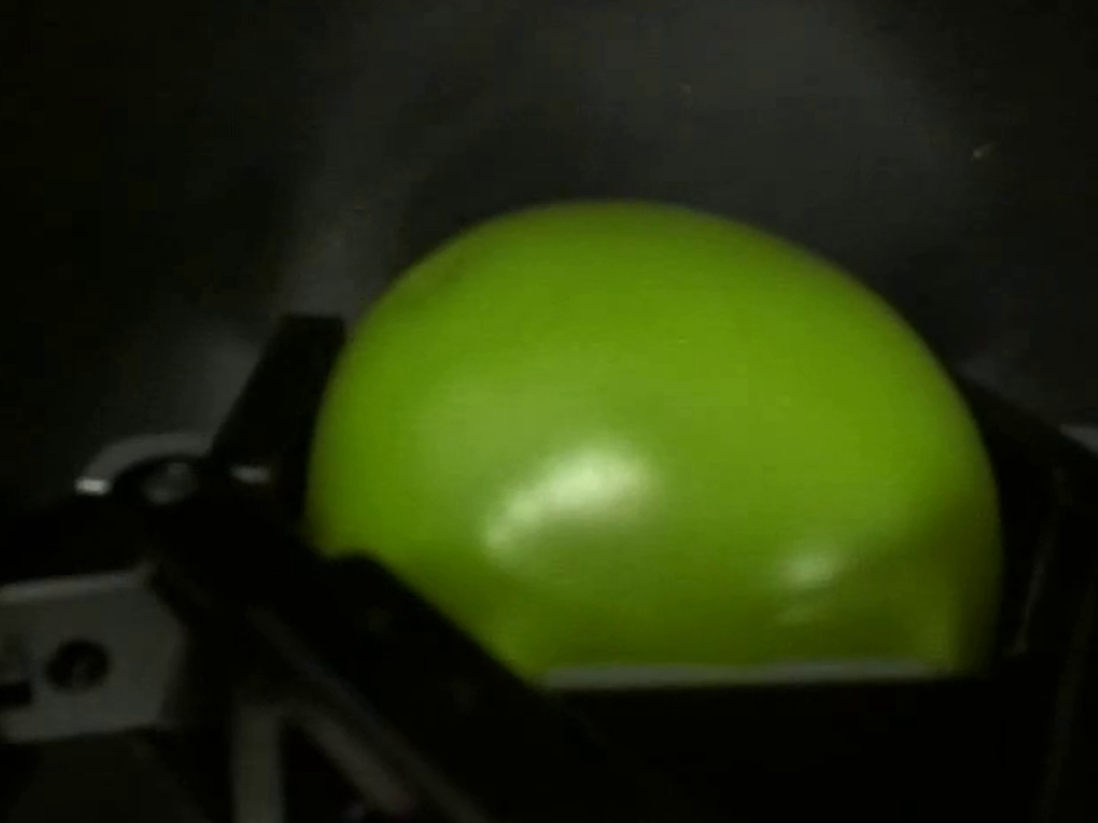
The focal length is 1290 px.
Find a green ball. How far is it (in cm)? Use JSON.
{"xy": [651, 447], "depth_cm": 11.6}
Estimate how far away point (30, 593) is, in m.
0.105
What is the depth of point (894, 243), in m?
0.173
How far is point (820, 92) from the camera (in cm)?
16.7
